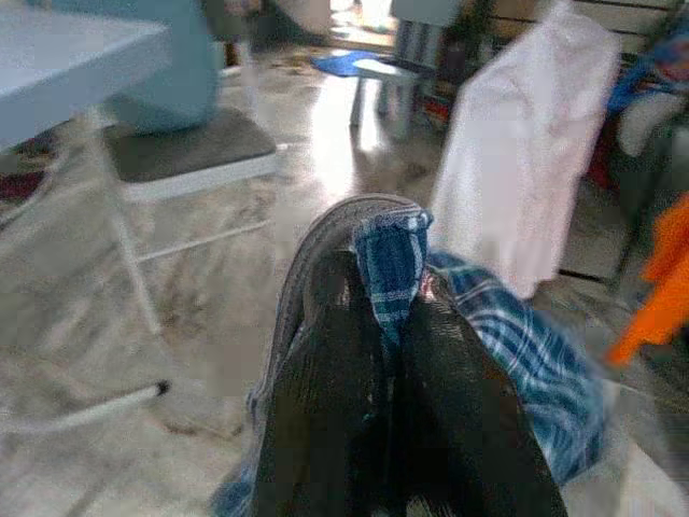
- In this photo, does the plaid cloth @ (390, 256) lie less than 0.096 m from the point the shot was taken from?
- Yep.
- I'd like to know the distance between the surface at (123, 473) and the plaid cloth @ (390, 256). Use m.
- Approximately 1.054 m.
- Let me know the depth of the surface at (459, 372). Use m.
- Approximately 0.061 m.
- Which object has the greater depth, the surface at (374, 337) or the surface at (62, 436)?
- The surface at (62, 436).
